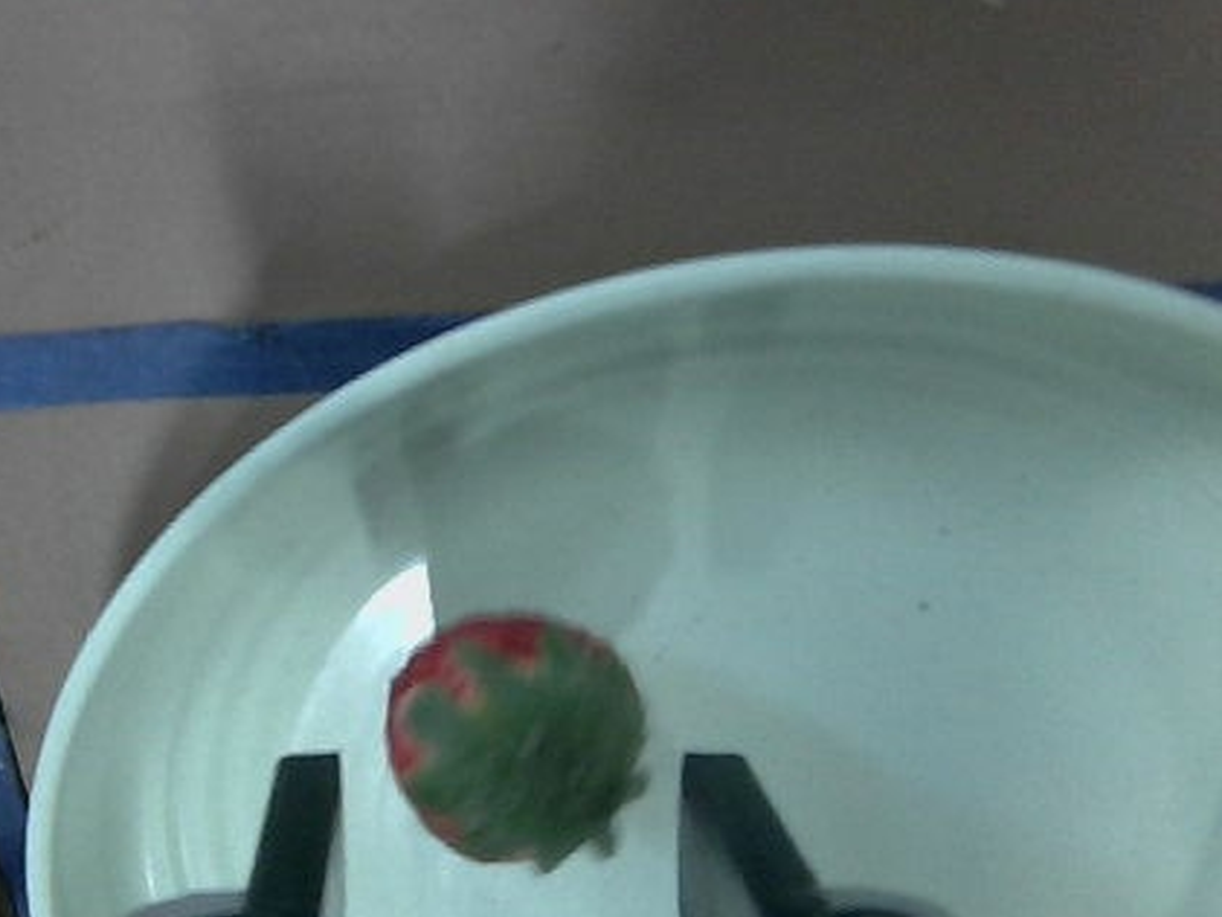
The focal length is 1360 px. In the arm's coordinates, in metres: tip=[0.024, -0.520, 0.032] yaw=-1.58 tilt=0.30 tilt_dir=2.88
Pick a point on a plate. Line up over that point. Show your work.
Plate: pixel (947, 532)
Spot straight below the gripper: (518, 738)
Gap right in the image ≈ 0.052 m
Gap up in the image ≈ 0.025 m
Image right, in the arm's axes = (cos(yaw), sin(yaw)) = (cos(-1.58), sin(-1.58)) = (-0.009, -1.000)
Image up, in the arm's axes = (-sin(yaw), cos(yaw)) = (1.000, -0.009)
Move = gap right × image right + gap up × image up = 0.052 × (-0.009, -1.000) + 0.025 × (1.000, -0.009) = (0.025, -0.052) m
Target = tip + move = (0.024, -0.520) + (0.025, -0.052) = (0.049, -0.572) m
Distance to move = √(0.025² + (-0.052)²) = 0.058 m
Already lined up (within 0.02 m)? 0.058 ≥ 0.02, so no
